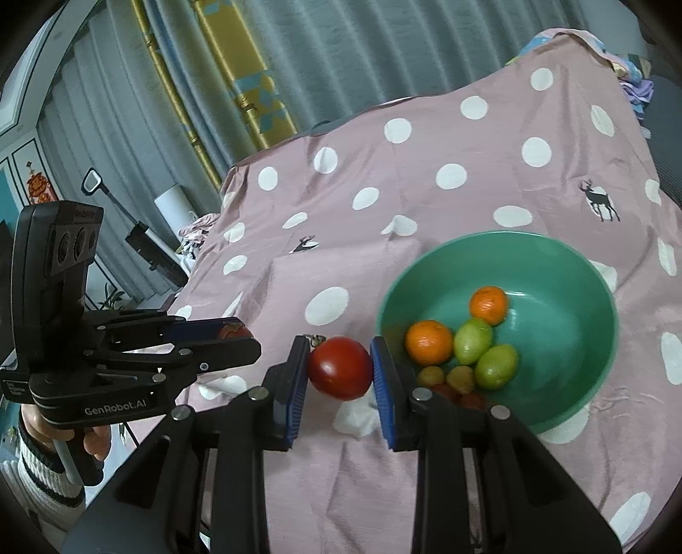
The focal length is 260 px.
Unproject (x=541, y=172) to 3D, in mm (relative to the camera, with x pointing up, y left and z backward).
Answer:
(202, -381, -362)

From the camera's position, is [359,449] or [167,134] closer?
[359,449]

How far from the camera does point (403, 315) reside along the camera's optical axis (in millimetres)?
245

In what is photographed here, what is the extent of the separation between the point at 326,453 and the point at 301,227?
518 millimetres

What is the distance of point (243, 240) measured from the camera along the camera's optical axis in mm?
698

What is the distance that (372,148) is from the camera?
0.580m

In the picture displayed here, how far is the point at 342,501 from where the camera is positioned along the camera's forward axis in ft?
0.489

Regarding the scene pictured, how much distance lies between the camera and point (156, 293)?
6.167 feet

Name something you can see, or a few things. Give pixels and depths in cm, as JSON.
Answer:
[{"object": "round red tomato", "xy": [339, 367], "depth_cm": 10.2}]

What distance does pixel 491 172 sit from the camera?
0.436m

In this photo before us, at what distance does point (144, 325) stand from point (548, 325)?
0.346m

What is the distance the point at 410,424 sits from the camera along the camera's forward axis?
68 millimetres

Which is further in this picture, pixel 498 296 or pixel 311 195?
pixel 311 195

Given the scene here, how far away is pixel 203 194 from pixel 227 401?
1310 millimetres

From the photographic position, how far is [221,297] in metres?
0.504

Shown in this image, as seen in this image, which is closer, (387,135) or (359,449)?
(359,449)

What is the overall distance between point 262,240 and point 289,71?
73.2 cm

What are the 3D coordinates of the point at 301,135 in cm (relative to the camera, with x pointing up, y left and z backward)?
(39.7, 11.4, -64.3)
